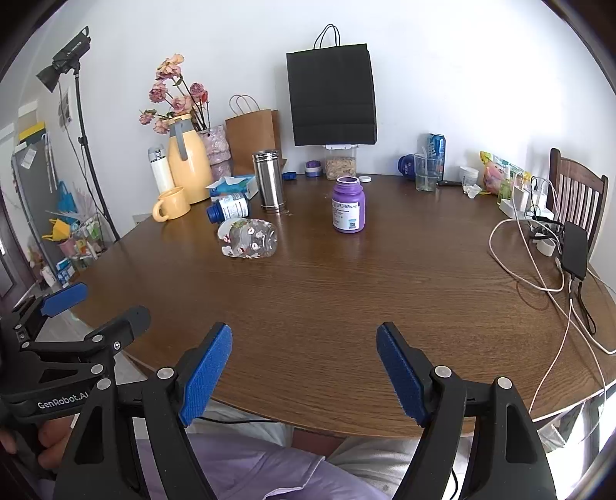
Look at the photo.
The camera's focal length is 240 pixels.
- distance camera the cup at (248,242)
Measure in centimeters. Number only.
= 38
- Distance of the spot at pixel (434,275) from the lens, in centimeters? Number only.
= 32
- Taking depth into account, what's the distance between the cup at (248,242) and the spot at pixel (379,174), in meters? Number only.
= 0.58
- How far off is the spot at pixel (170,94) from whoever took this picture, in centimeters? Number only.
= 72
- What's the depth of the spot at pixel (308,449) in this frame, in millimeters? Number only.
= 317
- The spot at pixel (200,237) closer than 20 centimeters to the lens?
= No.
